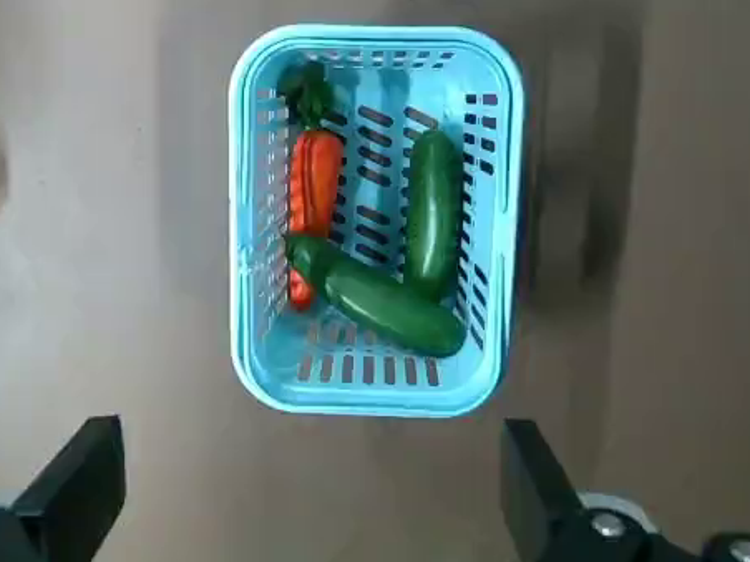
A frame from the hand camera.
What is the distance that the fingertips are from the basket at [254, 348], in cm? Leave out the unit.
33

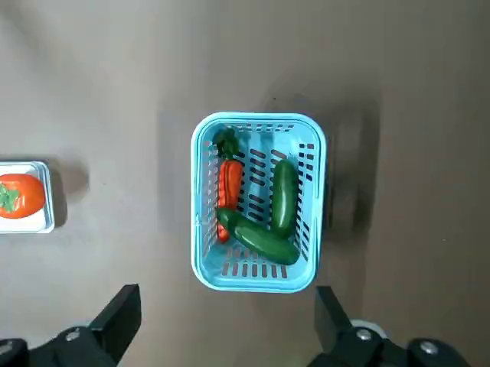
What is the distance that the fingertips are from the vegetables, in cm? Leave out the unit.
41

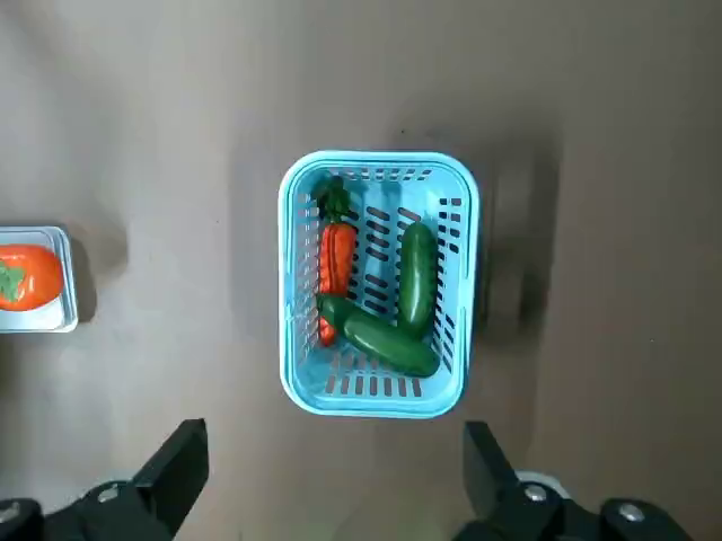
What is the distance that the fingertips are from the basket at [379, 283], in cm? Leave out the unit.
44

